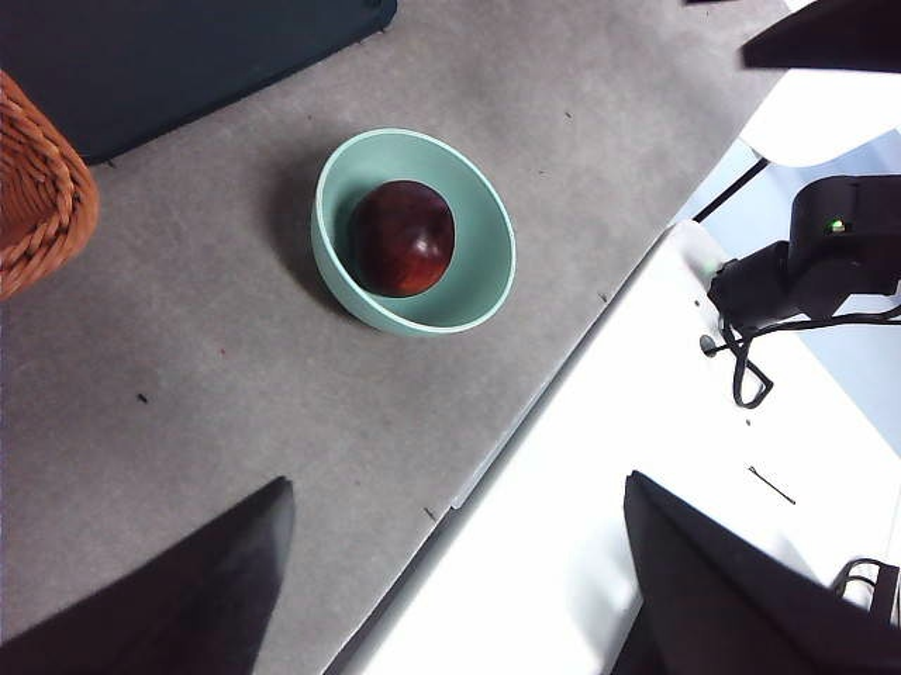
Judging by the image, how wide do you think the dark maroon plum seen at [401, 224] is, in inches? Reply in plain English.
The width across the dark maroon plum seen at [401, 224] works out to 2.2 inches.

